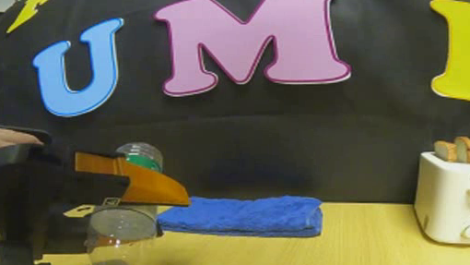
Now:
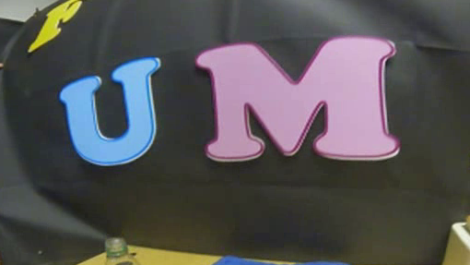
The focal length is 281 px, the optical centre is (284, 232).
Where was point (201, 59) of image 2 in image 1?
[159, 13]
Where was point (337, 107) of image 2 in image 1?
[286, 39]
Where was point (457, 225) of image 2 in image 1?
[426, 153]
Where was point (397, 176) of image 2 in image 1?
[353, 101]
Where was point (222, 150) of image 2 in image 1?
[178, 86]
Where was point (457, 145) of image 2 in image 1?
[413, 72]
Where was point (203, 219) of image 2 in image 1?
[163, 160]
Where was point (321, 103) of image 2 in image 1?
[269, 37]
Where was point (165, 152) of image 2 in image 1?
[126, 97]
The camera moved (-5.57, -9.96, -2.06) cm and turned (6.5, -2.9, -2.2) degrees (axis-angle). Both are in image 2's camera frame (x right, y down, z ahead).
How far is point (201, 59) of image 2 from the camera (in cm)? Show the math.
Same point in image 1: (159, 13)
Lens distortion: too large to triangulate
Estimated depth ≈ 42.3 cm
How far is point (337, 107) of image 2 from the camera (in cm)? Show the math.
Same point in image 1: (286, 39)
Lens distortion: too large to triangulate
Estimated depth ≈ 43.9 cm
